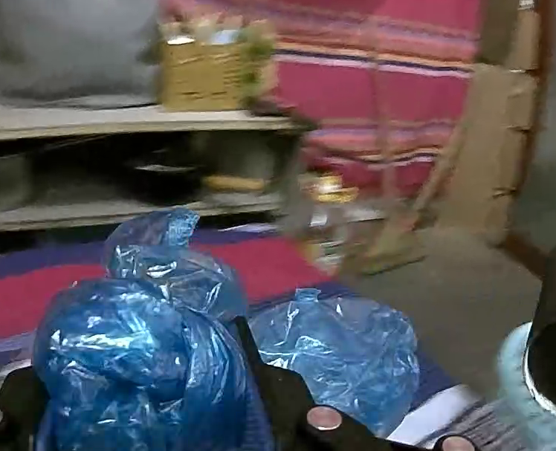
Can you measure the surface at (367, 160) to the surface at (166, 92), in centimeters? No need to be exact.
That's roughly 89 cm.
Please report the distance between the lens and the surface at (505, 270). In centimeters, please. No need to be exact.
164 cm from the camera.
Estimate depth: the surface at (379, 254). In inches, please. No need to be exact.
Approximately 60 in.
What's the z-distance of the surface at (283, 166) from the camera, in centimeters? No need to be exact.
About 96 cm.
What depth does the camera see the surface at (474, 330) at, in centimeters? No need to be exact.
Maybe 129 cm.
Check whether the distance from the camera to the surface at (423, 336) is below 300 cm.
yep
